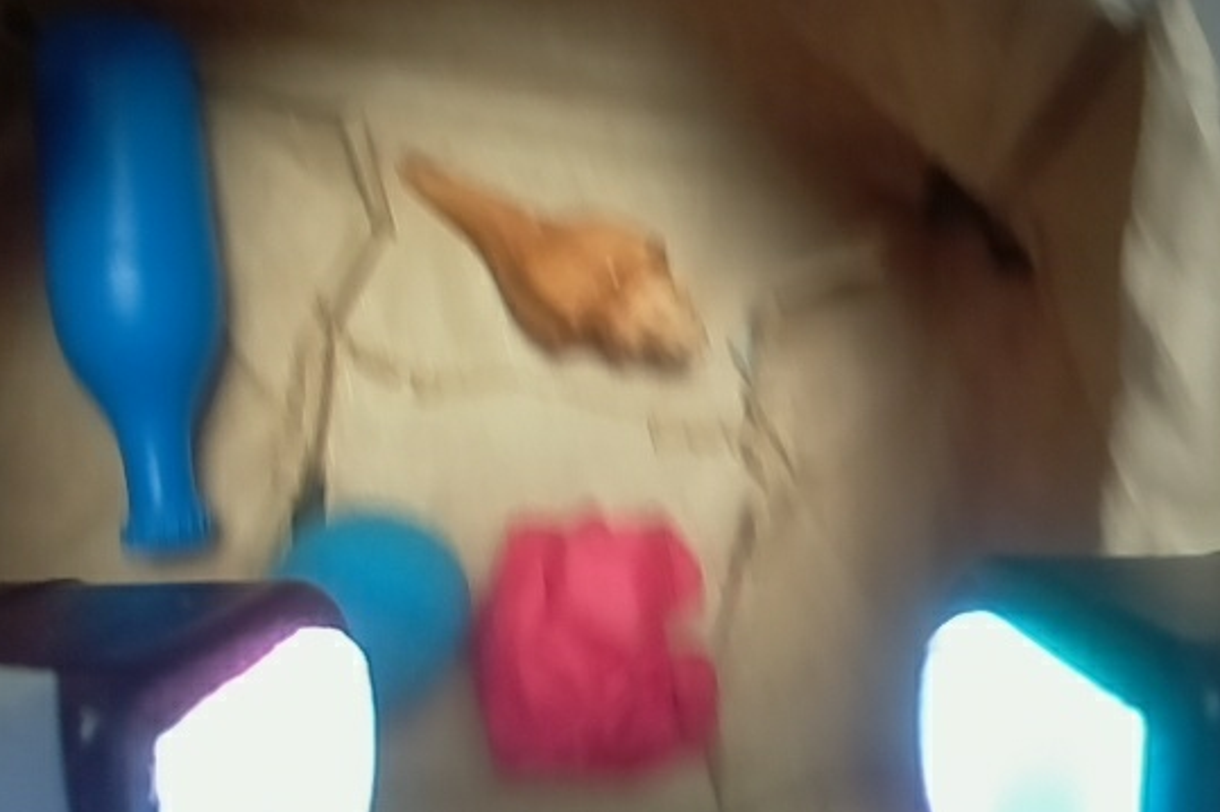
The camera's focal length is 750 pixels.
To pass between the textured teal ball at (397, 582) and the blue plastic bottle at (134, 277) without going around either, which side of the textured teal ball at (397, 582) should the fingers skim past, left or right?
left

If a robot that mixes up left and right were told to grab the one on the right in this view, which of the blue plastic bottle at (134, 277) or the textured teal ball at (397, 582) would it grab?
the blue plastic bottle

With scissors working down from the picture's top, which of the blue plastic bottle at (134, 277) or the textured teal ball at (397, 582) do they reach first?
the blue plastic bottle

